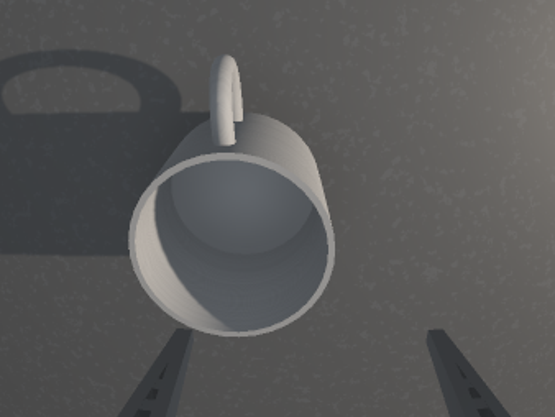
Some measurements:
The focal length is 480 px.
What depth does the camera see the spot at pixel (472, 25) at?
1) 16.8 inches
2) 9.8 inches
2)

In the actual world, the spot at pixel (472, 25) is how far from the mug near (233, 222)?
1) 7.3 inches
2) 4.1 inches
1)

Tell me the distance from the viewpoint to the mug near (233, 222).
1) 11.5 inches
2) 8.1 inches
1)

